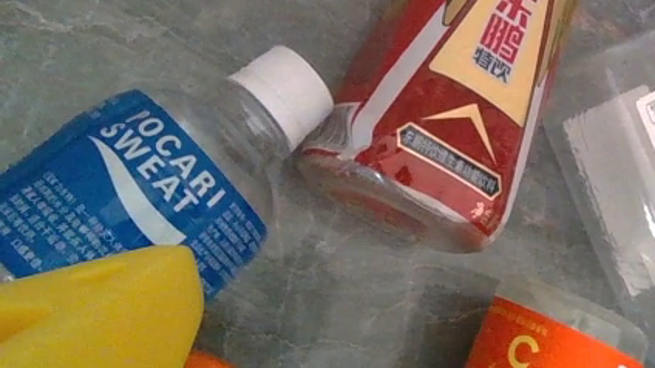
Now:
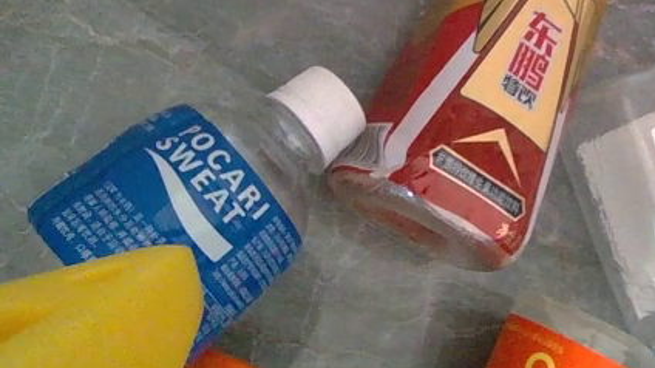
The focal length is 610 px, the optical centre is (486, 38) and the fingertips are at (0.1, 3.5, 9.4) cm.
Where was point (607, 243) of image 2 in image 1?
[596, 220]
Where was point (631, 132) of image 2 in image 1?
[615, 105]
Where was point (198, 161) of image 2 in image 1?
[146, 147]
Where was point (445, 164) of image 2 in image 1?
[414, 143]
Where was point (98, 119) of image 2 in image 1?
[52, 110]
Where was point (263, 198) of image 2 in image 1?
[218, 184]
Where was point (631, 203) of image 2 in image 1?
[617, 178]
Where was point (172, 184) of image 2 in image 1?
[117, 173]
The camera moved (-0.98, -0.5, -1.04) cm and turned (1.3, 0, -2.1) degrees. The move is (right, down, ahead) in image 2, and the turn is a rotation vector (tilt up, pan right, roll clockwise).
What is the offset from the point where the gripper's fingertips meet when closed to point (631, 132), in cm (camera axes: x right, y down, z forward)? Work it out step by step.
In image 1: (615, 105)
Lens distortion: small
With the camera's turn undone = (615, 105) rotated by (-1.3, 0, 2.1) degrees = (613, 124)
Parallax in x = 613 - 631 = -18 px
Pixels from centre = 613 - 486 = 127 px
Depth = (focal length * move right - pixels from centre * move ahead) / parallax = (610 * (-0.98) - 127 * (-1.04)) / (-18) = (-597.8 - (-132.08)) / (-18) = -465.72 / (-18) = 25.9 cm
Right of the camera = (x - centre x) * depth / focal length = (631 - 486) * 25.9 / 610 = 6.2 cm
Down from the camera = (y - centre y) * depth / focal length = (132 - 38) * 25.9 / 610 = 4.0 cm
From the fingertips = (right, down, depth) - fingertips = (6.2, 4.0, 25.9) - (0.1, 3.5, 9.4) = (6.1, 0.5, 16.5) cm
Between the fingers? no
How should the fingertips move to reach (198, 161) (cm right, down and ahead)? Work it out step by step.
In image 1: (146, 147)
Lens distortion: small
With the camera's turn undone = (146, 147) rotated by (-1.3, 0, 2.1) degrees = (141, 149)
Parallax in x = 141 - 198 = -57 px
Pixels from centre = 141 - 486 = -345 px
Depth = (focal length * move right - pixels from centre * move ahead) / parallax = (610 * (-0.98) - (-345) * (-1.04)) / (-57) = (-597.8 - 358.8) / (-57) = -956.6 / (-57) = 16.8 cm
Right of the camera = (x - centre x) * depth / focal length = (198 - 486) * 16.8 / 610 = -7.9 cm
Down from the camera = (y - centre y) * depth / focal length = (161 - 38) * 16.8 / 610 = 3.4 cm
From the fingertips = (right, down, depth) - fingertips = (-7.9, 3.4, 16.8) - (0.1, 3.5, 9.4) = (-8.0, -0.1, 7.4) cm
Between the fingers? no
